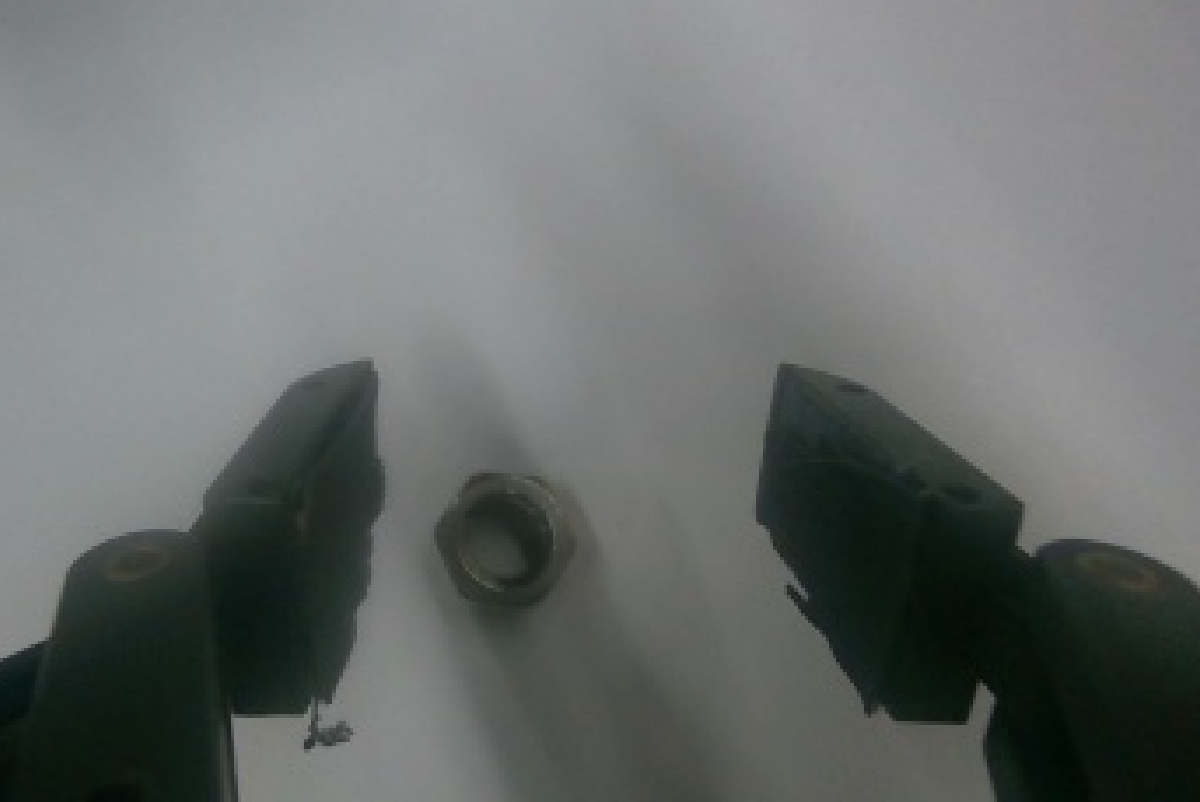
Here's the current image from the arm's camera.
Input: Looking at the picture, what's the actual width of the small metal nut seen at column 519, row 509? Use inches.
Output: 0.9
